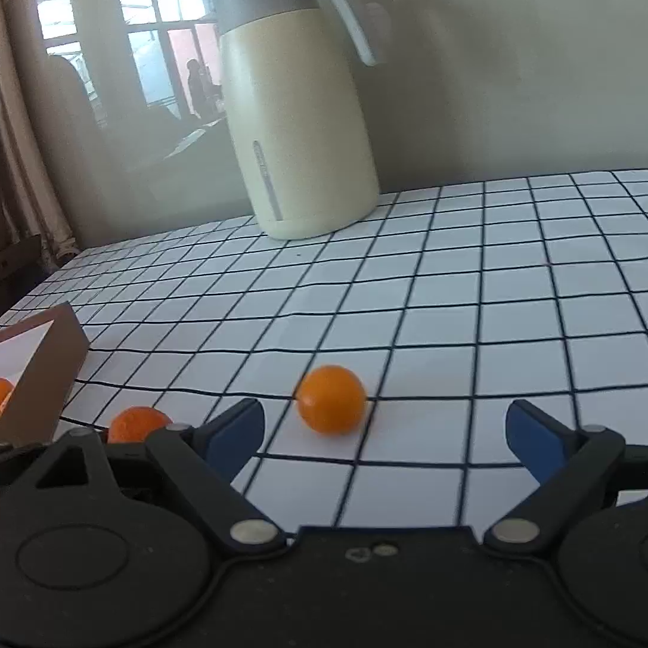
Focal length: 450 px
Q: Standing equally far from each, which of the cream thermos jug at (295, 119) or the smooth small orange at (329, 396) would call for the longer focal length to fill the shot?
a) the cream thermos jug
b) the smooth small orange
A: b
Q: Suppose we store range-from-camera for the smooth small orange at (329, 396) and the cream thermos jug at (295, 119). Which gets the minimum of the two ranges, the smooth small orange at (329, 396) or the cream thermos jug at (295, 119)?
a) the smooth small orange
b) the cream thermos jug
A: a
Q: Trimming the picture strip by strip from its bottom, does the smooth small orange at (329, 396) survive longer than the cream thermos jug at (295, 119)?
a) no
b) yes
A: a
